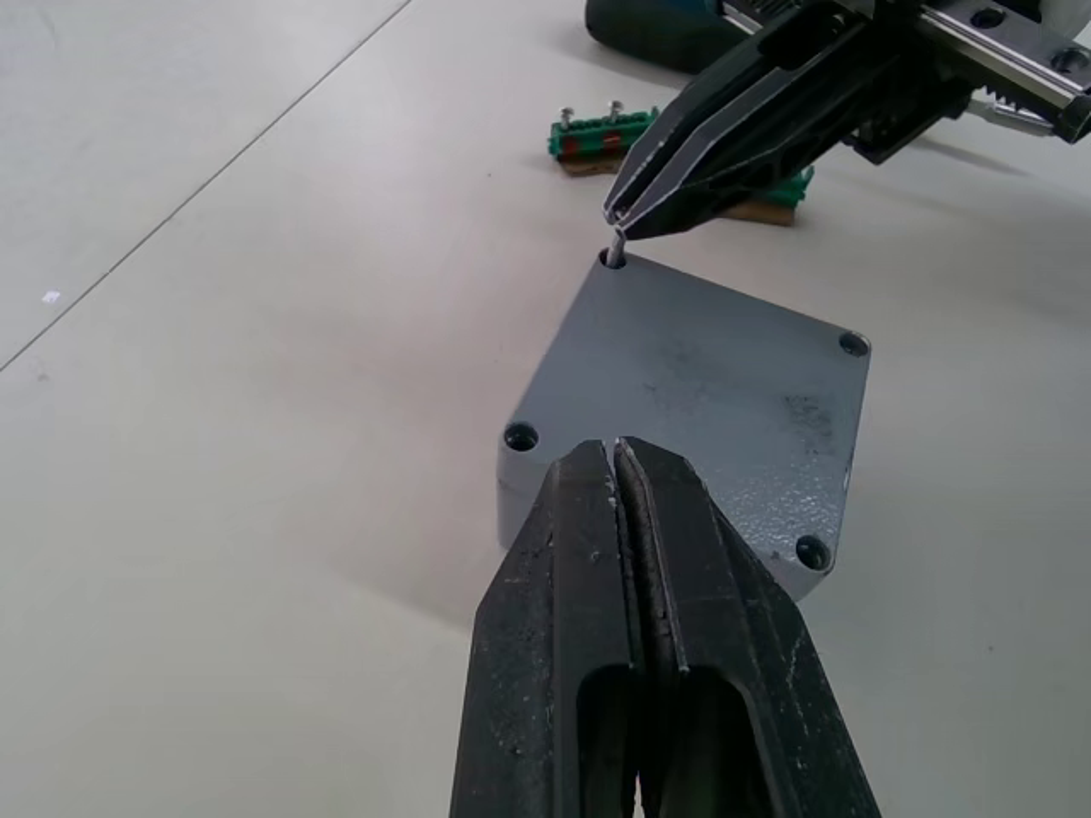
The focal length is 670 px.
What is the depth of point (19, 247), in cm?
24.1
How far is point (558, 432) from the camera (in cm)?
13.9
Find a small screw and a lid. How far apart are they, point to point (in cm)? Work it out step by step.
Small screw: at (614, 249), depth: about 16.5 cm
Lid: at (716, 387), depth: about 15.2 cm
Offset in the image plane: about 4.1 cm
Depth offset = 16.5 - 15.2 = 1.3 cm
Total distance = sqrt(offset in the image plane^2 + depth offset^2) = sqrt(4.1^2 + 1.3^2) = 4.3 cm
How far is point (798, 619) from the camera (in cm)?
6.4
